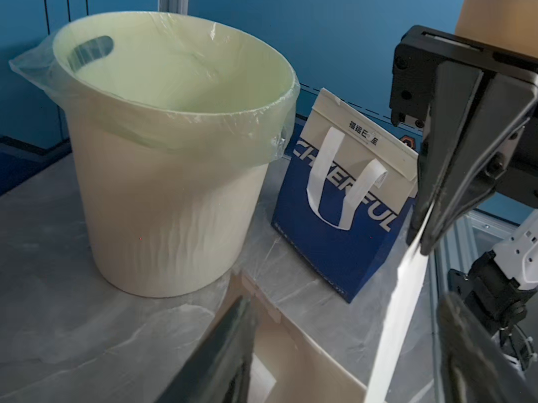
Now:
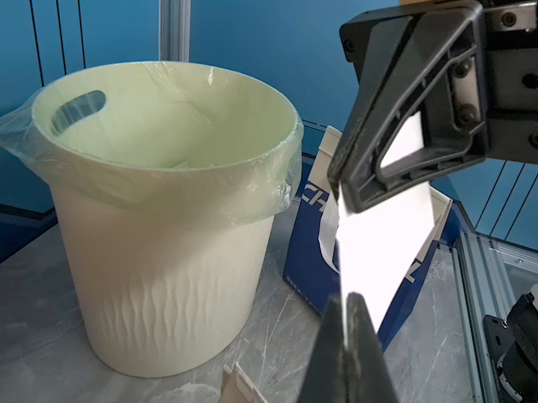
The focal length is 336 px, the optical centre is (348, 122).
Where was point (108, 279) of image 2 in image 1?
[119, 206]
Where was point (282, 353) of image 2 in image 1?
[268, 286]
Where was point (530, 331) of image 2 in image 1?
[490, 282]
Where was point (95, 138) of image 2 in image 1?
[103, 80]
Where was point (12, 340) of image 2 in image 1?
[25, 258]
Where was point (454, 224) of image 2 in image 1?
hidden
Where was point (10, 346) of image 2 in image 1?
[24, 263]
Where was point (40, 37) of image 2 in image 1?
out of view
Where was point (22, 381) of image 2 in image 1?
[36, 292]
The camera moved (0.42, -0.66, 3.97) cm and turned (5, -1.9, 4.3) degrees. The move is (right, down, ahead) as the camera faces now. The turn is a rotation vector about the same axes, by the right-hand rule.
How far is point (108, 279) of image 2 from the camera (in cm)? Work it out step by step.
Match in image 1: (119, 206)
Lens distortion: small, but non-square pixels can throw off triangulation
Estimated depth ≈ 33.3 cm
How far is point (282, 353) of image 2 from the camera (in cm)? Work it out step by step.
Match in image 1: (268, 286)
Lens distortion: small, but non-square pixels can throw off triangulation
Estimated depth ≈ 47.0 cm
